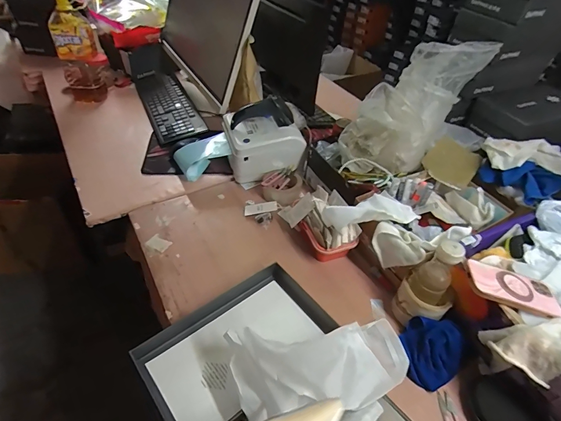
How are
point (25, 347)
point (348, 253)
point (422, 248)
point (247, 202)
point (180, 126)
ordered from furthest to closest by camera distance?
point (25, 347) > point (180, 126) > point (247, 202) > point (348, 253) > point (422, 248)

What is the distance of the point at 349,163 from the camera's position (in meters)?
0.808

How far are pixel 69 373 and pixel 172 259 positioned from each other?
2.700 ft

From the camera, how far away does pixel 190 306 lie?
625mm

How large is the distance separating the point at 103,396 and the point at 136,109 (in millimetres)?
961

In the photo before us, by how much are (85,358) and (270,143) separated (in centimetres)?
102.5

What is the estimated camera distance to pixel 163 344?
574 mm

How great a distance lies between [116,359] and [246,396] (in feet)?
3.083

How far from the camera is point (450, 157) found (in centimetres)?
87.4

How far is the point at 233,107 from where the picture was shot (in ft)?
3.199

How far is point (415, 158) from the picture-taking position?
79.8 centimetres

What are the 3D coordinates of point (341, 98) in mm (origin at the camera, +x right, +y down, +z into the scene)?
(348, -635, 1936)

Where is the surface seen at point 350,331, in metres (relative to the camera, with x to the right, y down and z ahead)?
(0.085, 0.147, 0.413)

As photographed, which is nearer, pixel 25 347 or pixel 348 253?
pixel 348 253

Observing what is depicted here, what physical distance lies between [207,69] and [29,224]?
93.0cm

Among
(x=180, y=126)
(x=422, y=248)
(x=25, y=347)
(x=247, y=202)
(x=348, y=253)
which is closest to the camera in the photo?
(x=422, y=248)

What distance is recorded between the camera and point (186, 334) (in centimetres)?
59.7

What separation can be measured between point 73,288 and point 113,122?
664 mm

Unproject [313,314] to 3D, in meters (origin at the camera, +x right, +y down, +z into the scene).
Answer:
(0.067, 0.213, 0.696)

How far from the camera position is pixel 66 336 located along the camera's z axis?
1.240 meters

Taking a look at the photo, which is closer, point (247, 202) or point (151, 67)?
point (247, 202)

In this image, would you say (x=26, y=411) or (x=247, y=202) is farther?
(x=26, y=411)

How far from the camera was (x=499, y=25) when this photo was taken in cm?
82.8
